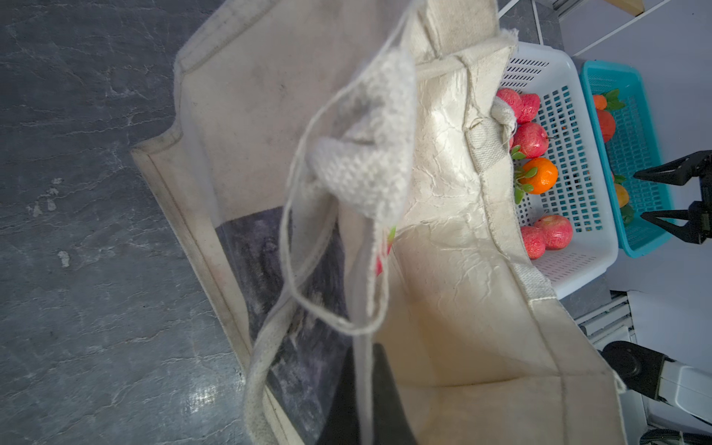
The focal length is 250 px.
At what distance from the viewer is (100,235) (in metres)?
0.24

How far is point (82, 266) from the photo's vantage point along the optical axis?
0.768ft

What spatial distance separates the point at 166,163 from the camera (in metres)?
0.27

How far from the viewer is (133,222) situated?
252mm

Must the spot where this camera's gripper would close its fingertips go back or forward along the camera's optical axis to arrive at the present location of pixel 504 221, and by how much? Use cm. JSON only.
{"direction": "forward", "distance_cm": 15.9}

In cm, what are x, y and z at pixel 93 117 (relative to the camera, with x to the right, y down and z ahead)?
(-26.7, -9.5, 24.9)

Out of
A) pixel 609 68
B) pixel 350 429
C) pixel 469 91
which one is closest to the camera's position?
pixel 350 429

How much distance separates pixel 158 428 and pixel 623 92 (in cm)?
98.4

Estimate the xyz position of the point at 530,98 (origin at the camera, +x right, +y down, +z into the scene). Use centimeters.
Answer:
(30.8, -20.3, 44.8)

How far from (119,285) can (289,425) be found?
208mm

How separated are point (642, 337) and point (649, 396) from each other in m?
0.39

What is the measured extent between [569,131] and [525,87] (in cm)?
11.0

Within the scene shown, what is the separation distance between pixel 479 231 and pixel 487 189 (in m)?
0.04

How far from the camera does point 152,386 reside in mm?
245

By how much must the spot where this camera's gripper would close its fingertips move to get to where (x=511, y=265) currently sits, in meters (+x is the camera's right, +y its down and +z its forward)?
(0.151, -0.008, 0.152)

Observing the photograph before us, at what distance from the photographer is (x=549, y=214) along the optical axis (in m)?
0.49

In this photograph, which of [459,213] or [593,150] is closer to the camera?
[459,213]

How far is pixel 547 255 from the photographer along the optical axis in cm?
45.1

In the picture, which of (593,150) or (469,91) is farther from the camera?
(593,150)

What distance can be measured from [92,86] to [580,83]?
27.97 inches

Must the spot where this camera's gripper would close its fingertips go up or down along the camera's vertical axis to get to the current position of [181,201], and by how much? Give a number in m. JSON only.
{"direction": "up", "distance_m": 0.068}

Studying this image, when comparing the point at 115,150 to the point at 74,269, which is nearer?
the point at 74,269

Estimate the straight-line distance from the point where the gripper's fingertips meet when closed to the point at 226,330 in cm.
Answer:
24.0

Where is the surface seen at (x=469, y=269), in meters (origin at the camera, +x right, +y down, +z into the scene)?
(0.118, 0.051, 0.268)

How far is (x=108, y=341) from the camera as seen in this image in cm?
23.6

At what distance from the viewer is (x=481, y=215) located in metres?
0.26

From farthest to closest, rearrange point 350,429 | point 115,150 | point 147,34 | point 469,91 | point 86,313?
point 147,34 > point 115,150 > point 86,313 > point 469,91 > point 350,429
